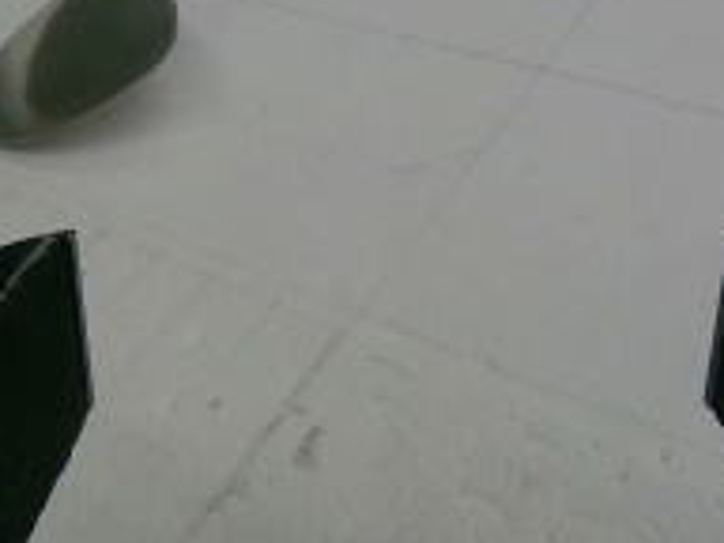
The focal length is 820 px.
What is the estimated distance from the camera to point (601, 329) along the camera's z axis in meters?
0.20

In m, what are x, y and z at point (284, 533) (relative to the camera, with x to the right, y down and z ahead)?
(-0.016, 0.052, 0.165)

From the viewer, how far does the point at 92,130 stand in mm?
265

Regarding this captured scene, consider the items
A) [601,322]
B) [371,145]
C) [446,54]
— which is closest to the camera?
[601,322]

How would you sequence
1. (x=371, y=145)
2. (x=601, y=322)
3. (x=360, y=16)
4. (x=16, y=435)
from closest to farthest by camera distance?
(x=16, y=435) → (x=601, y=322) → (x=371, y=145) → (x=360, y=16)

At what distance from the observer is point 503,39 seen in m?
0.30

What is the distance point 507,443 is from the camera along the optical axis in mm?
179

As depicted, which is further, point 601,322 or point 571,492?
point 601,322

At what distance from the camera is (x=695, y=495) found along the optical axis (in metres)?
0.17

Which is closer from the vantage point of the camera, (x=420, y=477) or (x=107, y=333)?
(x=420, y=477)

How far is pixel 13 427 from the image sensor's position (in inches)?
3.09

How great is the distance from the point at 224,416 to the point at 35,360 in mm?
103

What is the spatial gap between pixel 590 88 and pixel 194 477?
0.18 metres

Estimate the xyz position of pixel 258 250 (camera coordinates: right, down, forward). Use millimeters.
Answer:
(-28, -6, 222)

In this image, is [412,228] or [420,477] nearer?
[420,477]

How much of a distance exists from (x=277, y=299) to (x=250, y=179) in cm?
5.1

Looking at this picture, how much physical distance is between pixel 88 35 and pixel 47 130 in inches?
1.29

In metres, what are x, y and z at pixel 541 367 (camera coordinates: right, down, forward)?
(0.041, 0.022, 0.192)

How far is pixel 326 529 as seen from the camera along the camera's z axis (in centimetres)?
16.6

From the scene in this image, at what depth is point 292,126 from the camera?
262 millimetres

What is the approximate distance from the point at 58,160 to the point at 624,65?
19.0 cm

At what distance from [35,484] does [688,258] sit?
0.585ft

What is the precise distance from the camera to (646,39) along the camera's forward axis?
292mm
